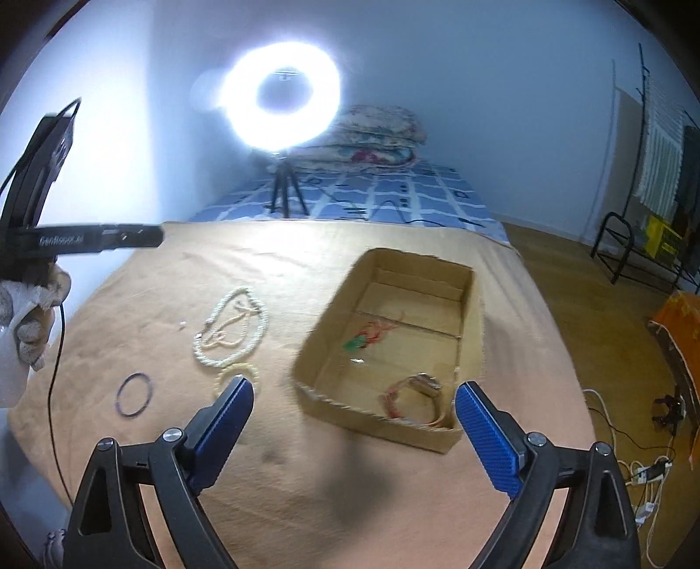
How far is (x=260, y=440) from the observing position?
0.242m

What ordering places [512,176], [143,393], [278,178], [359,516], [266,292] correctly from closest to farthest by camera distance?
1. [359,516]
2. [143,393]
3. [266,292]
4. [278,178]
5. [512,176]

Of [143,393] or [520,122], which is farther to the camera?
[520,122]

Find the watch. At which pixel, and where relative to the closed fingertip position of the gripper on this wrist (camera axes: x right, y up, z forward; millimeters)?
(416, 396), offset (69, -63, 146)

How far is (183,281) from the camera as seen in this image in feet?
1.492

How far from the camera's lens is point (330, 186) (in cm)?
93.5

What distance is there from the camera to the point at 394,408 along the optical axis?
256 millimetres

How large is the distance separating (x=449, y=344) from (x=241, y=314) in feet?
0.990

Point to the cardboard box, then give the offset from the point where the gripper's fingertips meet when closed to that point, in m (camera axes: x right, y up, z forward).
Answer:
(470, 302), offset (0.163, 0.040, 0.218)

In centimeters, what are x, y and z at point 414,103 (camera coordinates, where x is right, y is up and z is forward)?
(36.4, 116.5, 120.4)

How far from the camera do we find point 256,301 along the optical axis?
1.326 ft

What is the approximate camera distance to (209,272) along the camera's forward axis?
0.477m

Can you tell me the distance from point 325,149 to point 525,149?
4.134ft

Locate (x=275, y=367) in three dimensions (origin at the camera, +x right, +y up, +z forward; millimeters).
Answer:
(-93, -76, 316)

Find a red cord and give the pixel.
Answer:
(370, 336)

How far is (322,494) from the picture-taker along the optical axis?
0.665 feet

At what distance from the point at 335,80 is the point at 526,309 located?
64.0 centimetres

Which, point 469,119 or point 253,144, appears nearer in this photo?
point 253,144

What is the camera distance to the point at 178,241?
1.923 ft

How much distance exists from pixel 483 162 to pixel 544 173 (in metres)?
0.455
